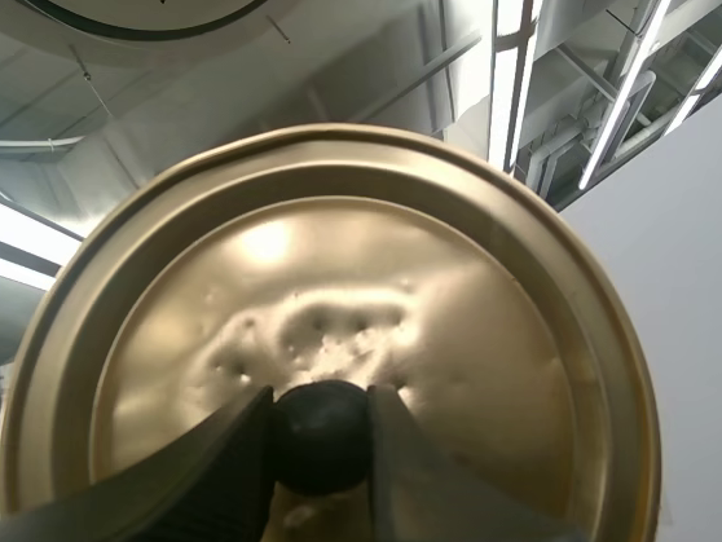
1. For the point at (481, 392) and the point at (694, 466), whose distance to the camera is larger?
point at (694, 466)
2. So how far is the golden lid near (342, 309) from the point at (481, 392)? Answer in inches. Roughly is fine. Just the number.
2
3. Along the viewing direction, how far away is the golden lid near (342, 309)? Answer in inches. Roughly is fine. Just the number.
6
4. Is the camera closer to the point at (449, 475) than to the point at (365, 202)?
yep
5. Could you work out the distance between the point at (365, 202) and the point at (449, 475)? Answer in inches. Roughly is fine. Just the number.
4
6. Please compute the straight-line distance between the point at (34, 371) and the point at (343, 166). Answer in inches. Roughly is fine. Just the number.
4
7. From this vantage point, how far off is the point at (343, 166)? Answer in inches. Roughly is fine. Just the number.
6
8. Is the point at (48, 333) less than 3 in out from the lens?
nope
